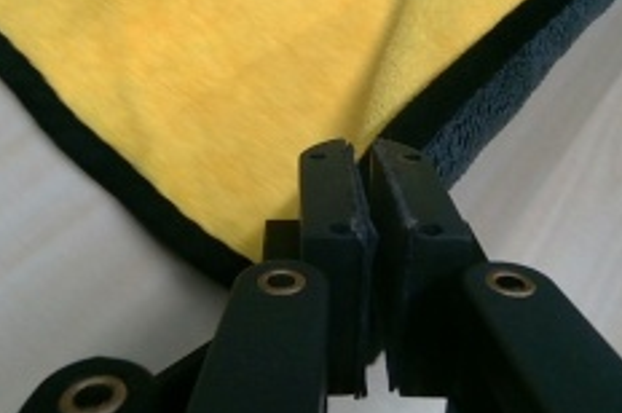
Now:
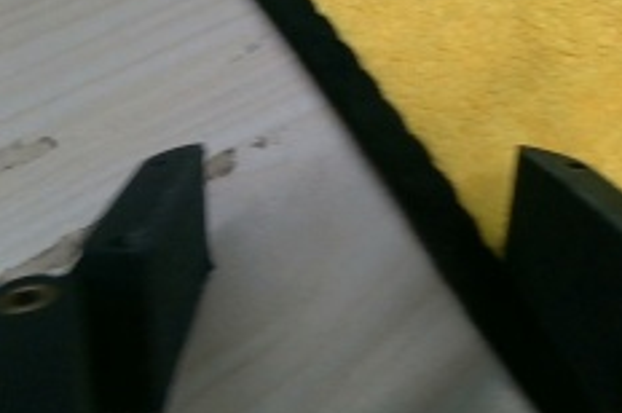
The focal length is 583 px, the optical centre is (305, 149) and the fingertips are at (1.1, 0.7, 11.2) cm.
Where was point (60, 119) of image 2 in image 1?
out of view
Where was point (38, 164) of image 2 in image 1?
out of view
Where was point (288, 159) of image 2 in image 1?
out of view
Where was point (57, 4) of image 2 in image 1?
out of view
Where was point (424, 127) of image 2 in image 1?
[26, 45]
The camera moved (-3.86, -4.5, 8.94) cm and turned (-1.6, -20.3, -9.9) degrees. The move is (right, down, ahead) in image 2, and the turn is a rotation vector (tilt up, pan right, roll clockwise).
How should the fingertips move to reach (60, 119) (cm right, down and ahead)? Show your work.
In image 1: out of view, so can't triangulate
Estimated depth ~ 12.3 cm
Right of the camera = (x - centre x) * depth / focal length = (60 - 305) * 12.3 / 583 = -5.2 cm
Down from the camera = (y - centre y) * depth / focal length = (119 - 149) * 12.3 / 583 = -0.6 cm
Offset = (right, down, depth) - fingertips = (-5.2, -0.6, 12.3) - (1.1, 0.7, 11.2) = (-6.3, -1.3, 1.1) cm
Between the fingers? no
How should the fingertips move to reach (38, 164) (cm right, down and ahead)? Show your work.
In image 1: out of view, so can't triangulate
Estimated depth ~ 11.8 cm
Right of the camera = (x - centre x) * depth / focal length = (38 - 305) * 11.8 / 583 = -5.4 cm
Down from the camera = (y - centre y) * depth / focal length = (164 - 149) * 11.8 / 583 = 0.3 cm
Offset = (right, down, depth) - fingertips = (-5.4, 0.3, 11.8) - (1.1, 0.7, 11.2) = (-6.5, -0.4, 0.6) cm
Between the fingers? no
